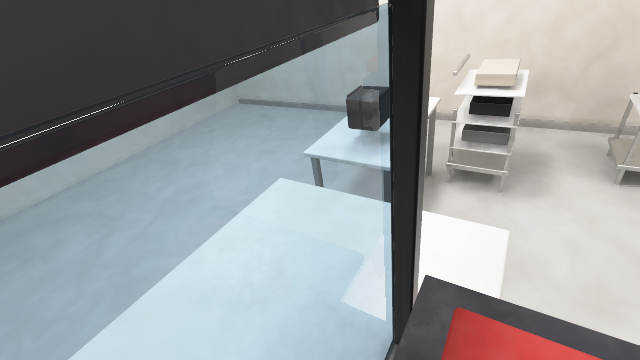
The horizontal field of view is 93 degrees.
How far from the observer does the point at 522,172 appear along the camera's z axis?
288.5 cm

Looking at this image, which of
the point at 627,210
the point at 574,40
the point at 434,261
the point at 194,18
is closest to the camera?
the point at 194,18

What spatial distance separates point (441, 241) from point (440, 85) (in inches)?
126.70

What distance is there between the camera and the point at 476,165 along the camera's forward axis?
268.2 cm

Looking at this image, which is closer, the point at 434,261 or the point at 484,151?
the point at 434,261

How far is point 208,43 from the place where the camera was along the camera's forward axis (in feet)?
0.619

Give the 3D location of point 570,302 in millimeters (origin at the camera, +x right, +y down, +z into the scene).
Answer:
(1468, 718, 1778)

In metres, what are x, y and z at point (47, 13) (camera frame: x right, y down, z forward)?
(-0.111, -0.068, 0.124)

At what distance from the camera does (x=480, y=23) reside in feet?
11.060

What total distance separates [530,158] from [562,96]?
928 millimetres

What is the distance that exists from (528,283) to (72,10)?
2396mm

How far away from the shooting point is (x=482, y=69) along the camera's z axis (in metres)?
2.451

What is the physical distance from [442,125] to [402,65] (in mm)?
3831

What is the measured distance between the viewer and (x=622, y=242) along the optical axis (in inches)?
81.71

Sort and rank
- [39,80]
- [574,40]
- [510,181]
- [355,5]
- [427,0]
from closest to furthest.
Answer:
[39,80] < [355,5] < [427,0] < [510,181] < [574,40]

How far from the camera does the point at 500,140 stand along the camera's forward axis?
8.305 feet

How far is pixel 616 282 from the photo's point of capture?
1.842 meters

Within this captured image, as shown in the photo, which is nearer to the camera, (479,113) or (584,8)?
(479,113)

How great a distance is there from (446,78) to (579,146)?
5.245ft

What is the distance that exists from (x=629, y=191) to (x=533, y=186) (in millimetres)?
668

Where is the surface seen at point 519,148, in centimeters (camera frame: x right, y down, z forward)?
(213.3, -33.7, 324.3)

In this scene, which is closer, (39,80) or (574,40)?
(39,80)

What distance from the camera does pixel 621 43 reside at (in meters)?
2.887
